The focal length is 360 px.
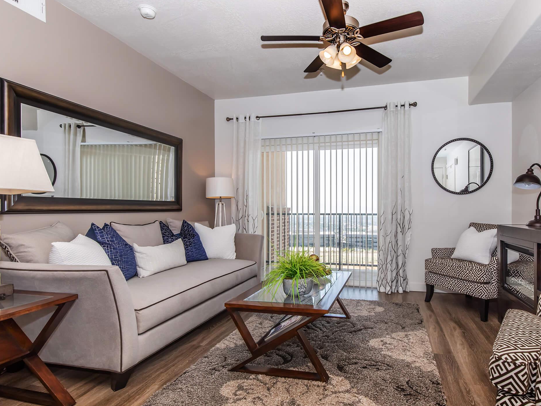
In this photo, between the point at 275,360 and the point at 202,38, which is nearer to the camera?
the point at 275,360

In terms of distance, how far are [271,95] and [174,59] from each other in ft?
5.09

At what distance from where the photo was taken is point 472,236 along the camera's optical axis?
351 cm

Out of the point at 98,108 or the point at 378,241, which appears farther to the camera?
the point at 378,241

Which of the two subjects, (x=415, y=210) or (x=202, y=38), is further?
(x=415, y=210)

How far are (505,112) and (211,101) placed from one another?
3798mm

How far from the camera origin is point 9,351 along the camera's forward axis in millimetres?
1891

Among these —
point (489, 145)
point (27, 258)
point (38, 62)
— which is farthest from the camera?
point (489, 145)

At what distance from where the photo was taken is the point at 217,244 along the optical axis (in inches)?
153

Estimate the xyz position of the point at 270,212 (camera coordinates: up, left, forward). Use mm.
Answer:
(-139, -6, 4959)

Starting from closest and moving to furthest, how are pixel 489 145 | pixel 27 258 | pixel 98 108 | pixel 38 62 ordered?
pixel 27 258 < pixel 38 62 < pixel 98 108 < pixel 489 145

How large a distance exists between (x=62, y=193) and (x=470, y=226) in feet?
13.1

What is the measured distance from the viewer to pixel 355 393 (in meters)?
1.87

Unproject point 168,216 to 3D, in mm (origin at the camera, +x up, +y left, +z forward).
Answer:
(-157, 1157, 4148)

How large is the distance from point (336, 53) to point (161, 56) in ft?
6.85

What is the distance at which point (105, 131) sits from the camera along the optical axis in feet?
10.7

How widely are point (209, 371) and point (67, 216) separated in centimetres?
169

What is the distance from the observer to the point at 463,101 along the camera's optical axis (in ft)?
13.6

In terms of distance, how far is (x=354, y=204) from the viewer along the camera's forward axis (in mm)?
4605

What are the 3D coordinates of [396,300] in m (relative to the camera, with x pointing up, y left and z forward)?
(-1.09, -1.41, 3.84)

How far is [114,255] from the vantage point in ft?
8.98

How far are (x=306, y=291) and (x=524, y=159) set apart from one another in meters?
2.98

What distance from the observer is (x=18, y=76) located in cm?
256
